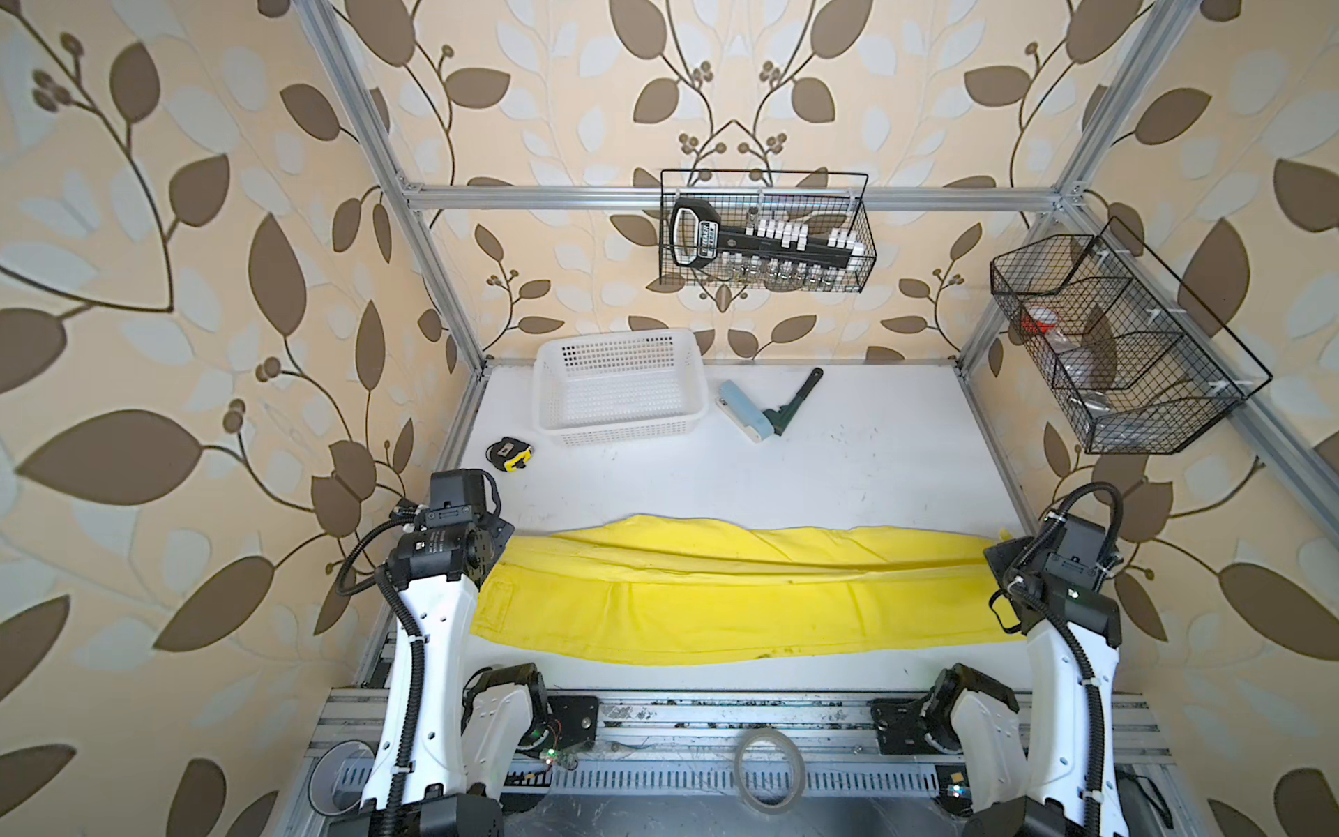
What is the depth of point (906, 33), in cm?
75.7
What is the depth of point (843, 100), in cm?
82.5
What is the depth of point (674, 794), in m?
0.707
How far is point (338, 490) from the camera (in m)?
0.807
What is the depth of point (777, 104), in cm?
82.5
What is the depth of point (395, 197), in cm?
92.1
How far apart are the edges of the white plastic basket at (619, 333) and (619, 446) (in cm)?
26.4
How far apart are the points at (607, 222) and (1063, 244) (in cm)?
84.7
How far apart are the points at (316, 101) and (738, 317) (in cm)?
81.5
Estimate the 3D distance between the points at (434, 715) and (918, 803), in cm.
65.8
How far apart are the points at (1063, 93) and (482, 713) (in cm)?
121.3
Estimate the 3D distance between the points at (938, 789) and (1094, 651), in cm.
36.8
